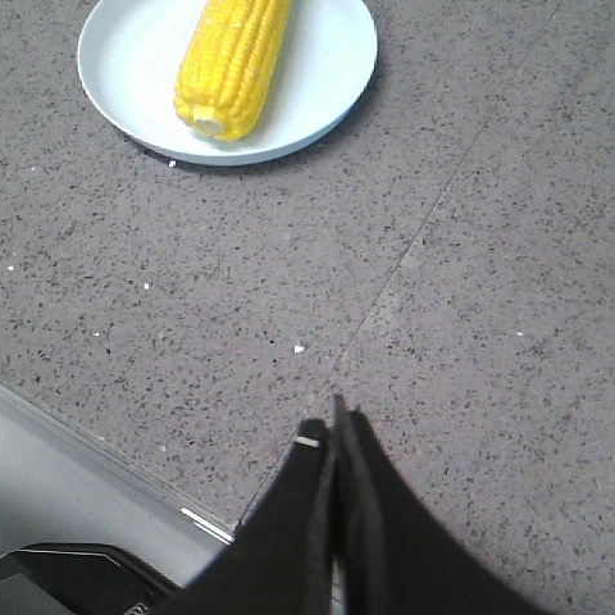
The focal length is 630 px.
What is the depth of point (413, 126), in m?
0.39
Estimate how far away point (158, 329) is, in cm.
32.3
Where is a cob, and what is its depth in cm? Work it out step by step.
Pixel: (228, 64)
Edge pixels: (186, 51), (272, 74)
Size in pixels = √((272 − 186)² + (74 − 51)²) = 89 px
Physical size ≈ 4.9 cm
Distance from the camera = focal length × physical size / size in pixels = 630 × 4.9 / 89 = 34.7 cm
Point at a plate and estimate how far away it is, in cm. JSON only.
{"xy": [133, 41], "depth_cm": 41.5}
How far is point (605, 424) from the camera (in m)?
0.30
